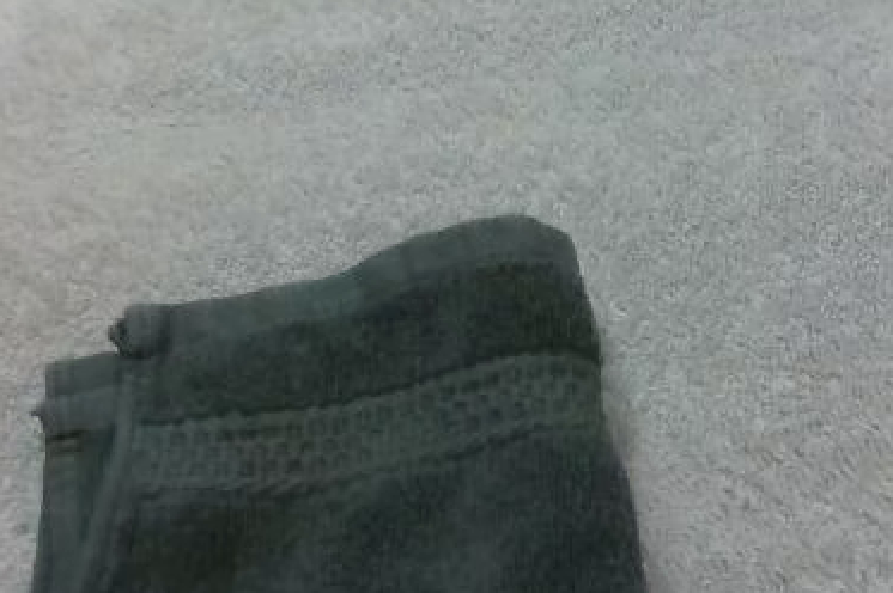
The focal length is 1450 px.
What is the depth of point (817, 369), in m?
0.391
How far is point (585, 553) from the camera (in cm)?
33.1
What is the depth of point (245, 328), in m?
0.387
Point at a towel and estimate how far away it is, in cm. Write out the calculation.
Pixel: (350, 477)
Opposite edges: (33, 575), (620, 468)
Span in pixels = sqrt((620 - 33)^2 + (575 - 468)^2) = 597 px
True span ≈ 14.4 cm
Depth = focal length * true span / span in pixels = 1450 * 14.4 / 597 = 35.0 cm
